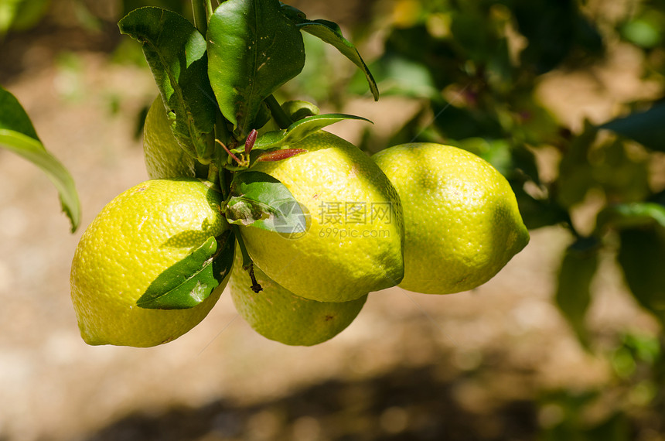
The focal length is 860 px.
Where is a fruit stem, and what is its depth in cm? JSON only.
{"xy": [247, 260], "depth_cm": 33.4}
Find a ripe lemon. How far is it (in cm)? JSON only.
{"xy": [333, 223], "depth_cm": 31.9}
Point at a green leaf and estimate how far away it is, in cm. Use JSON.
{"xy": [177, 75], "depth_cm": 31.0}
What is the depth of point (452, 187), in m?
0.347
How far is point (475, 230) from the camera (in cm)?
34.4
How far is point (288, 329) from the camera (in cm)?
36.2
